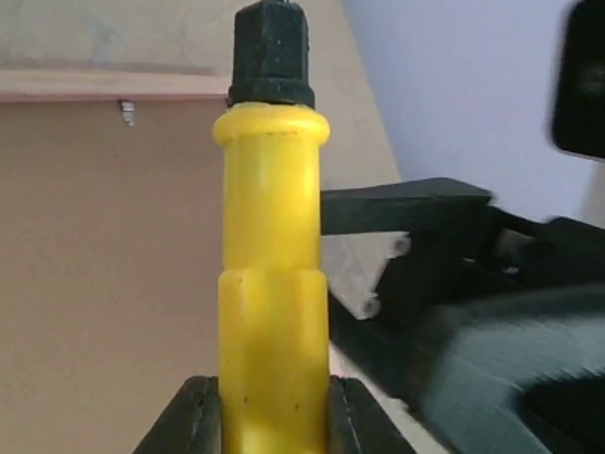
Estimate the true distance between the surface at (335,23) and the yellow screwdriver seen at (271,293). Roughly is fine.
approx. 62 centimeters

How far would I have to move to get from the surface at (347,341) to the surface at (584,48) in a straight line? Roughly is fine.
approx. 10 centimeters

Is the yellow screwdriver seen at (271,293) nearer than 10 centimeters to the camera or not? (Y/N)
Y

